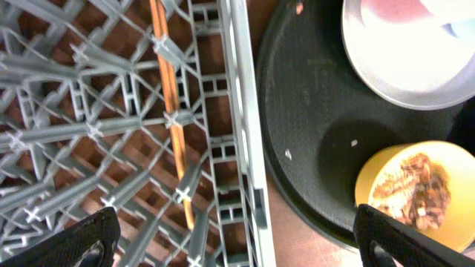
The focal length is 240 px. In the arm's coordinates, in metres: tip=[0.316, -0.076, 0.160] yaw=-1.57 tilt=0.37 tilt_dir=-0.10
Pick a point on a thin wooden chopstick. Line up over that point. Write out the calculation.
Thin wooden chopstick: pixel (159, 15)
Spot straight below the gripper: (230, 153)
Gap right in the picture ≈ -0.067 m
Gap up in the picture ≈ 0.130 m
Picture right, in the arm's axes = (cos(yaw), sin(yaw)) = (cos(-1.57), sin(-1.57)) = (0.001, -1.000)
Picture up, in the arm's axes = (-sin(yaw), cos(yaw)) = (1.000, 0.001)
Move = gap right × picture right + gap up × picture up = -0.067 × (0.001, -1.000) + 0.130 × (1.000, 0.001) = (0.130, 0.067) m
Goal = tip + move = (0.316, -0.076) + (0.130, 0.067) = (0.446, -0.009) m
Distance to move = √(0.130² + 0.067²) = 0.146 m
Lined up before the move (within 0.02 m)? 0.146 ≥ 0.02, so no
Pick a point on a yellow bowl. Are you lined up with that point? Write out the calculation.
Yellow bowl: pixel (449, 156)
Spot straight below the gripper: (230, 153)
Gap right in the picture ≈ 0.221 m
Gap up in the picture ≈ 0.002 m
Picture right, in the arm's axes = (cos(yaw), sin(yaw)) = (cos(-1.57), sin(-1.57)) = (0.001, -1.000)
Picture up, in the arm's axes = (-sin(yaw), cos(yaw)) = (1.000, 0.001)
Move = gap right × picture right + gap up × picture up = 0.221 × (0.001, -1.000) + 0.002 × (1.000, 0.001) = (0.002, -0.221) m
Goal = tip + move = (0.316, -0.076) + (0.002, -0.221) = (0.318, -0.297) m
Distance to move = √(0.002² + (-0.221)²) = 0.221 m
Lined up (within 0.02 m)? 0.221 ≥ 0.02, so no
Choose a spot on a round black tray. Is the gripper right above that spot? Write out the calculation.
Round black tray: pixel (330, 123)
Spot straight below the gripper: (230, 153)
Gap right in the picture ≈ 0.109 m
Gap up in the picture ≈ 0.032 m
Picture right, in the arm's axes = (cos(yaw), sin(yaw)) = (cos(-1.57), sin(-1.57)) = (0.001, -1.000)
Picture up, in the arm's axes = (-sin(yaw), cos(yaw)) = (1.000, 0.001)
Move = gap right × picture right + gap up × picture up = 0.109 × (0.001, -1.000) + 0.032 × (1.000, 0.001) = (0.032, -0.109) m
Goal = tip + move = (0.316, -0.076) + (0.032, -0.109) = (0.348, -0.185) m
Distance to move = √(0.032² + (-0.109)²) = 0.114 m
Lined up (within 0.02 m)? 0.114 ≥ 0.02, so no
